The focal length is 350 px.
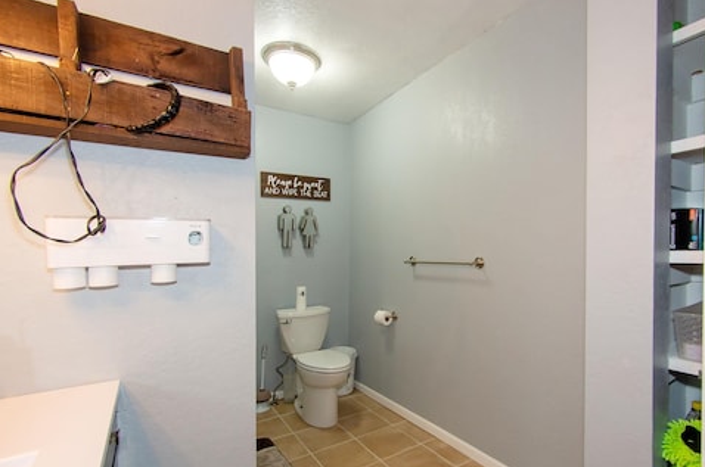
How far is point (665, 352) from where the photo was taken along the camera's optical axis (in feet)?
2.97

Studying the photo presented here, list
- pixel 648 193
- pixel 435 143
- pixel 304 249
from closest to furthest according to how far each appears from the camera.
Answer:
pixel 648 193 < pixel 435 143 < pixel 304 249

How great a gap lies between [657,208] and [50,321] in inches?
69.5

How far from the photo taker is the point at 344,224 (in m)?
3.34

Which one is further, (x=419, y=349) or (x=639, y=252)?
(x=419, y=349)

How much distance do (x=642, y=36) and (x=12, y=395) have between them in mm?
2034

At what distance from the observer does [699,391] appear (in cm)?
104

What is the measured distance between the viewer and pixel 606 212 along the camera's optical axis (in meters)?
1.00

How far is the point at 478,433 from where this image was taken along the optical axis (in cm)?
191

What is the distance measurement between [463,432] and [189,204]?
1.97 meters

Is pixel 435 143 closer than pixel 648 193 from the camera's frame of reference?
No

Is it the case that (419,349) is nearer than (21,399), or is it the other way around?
(21,399)

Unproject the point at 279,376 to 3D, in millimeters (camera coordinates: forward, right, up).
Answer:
(2987, -606, -1246)

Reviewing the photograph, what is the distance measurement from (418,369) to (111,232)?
79.2 inches

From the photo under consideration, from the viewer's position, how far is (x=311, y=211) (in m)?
3.18

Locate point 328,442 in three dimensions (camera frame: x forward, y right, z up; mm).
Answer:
(2230, -148, -1400)

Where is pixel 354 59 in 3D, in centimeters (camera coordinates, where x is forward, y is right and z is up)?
(235, 4, 110)

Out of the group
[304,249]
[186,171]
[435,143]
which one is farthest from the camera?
[304,249]

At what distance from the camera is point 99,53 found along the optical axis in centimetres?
116

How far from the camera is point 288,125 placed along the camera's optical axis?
316 centimetres

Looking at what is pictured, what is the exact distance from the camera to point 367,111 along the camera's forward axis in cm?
311

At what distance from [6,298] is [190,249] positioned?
1.53 feet

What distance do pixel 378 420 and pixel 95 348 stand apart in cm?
199
